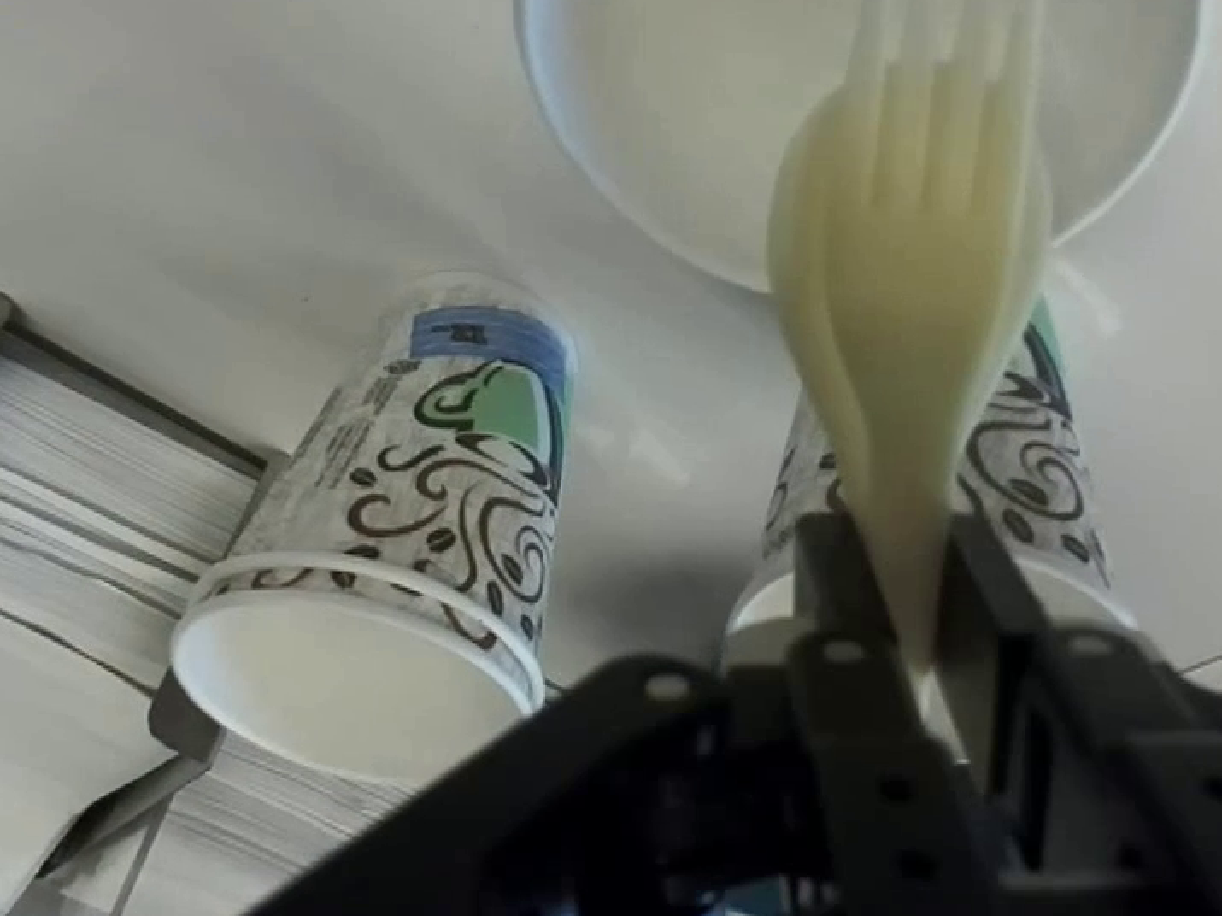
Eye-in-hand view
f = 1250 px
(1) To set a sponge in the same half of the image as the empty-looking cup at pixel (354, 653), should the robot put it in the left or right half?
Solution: Left.
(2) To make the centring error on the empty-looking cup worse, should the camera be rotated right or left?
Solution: Right.
